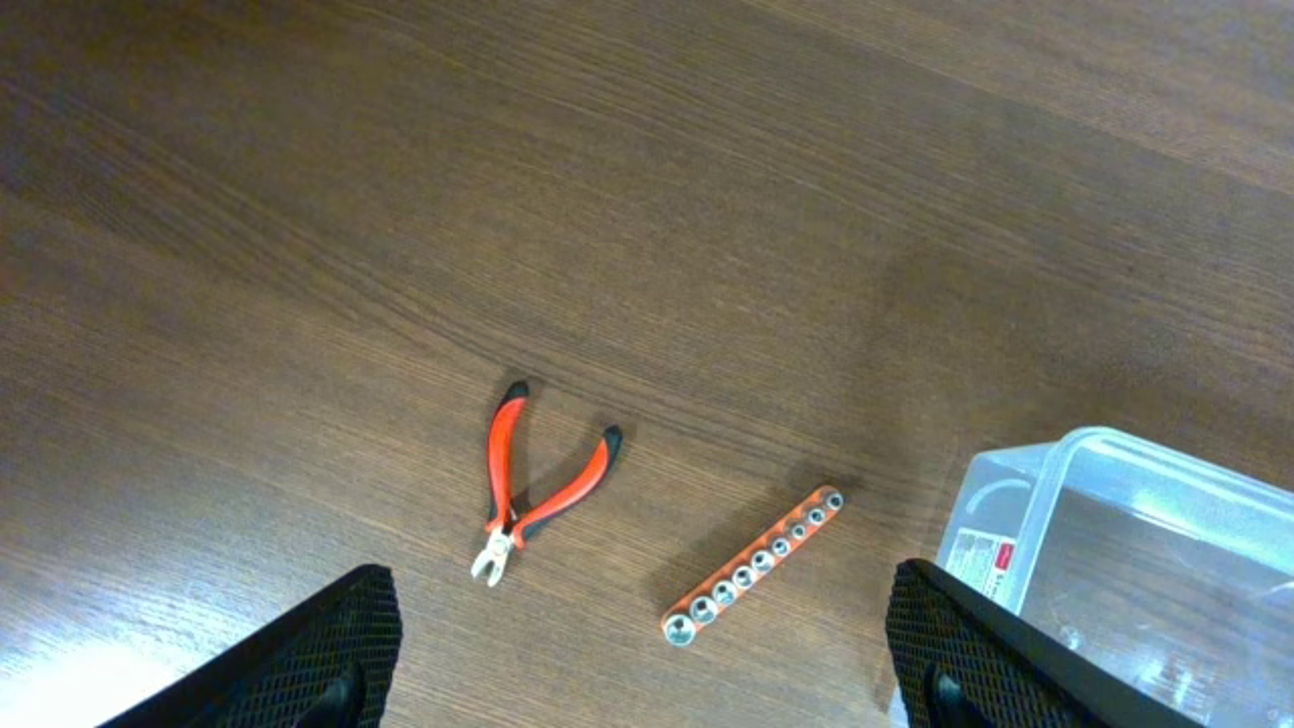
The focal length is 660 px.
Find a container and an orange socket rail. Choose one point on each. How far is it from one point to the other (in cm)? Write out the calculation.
Container: at (1125, 542), depth ≈ 37.0 cm
Orange socket rail: at (753, 565), depth ≈ 36.1 cm
Offset across the image ≈ 21.4 cm
Depth offset = 37.0 − 36.1 = 0.9 cm
Distance = √(offset across the image² + depth offset²) = √(21.4² + 0.9²) = 21.4 cm
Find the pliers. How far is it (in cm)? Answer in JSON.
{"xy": [510, 532], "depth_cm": 35.9}
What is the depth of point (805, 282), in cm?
38.9
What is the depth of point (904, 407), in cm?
37.9
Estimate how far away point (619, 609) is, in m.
0.36
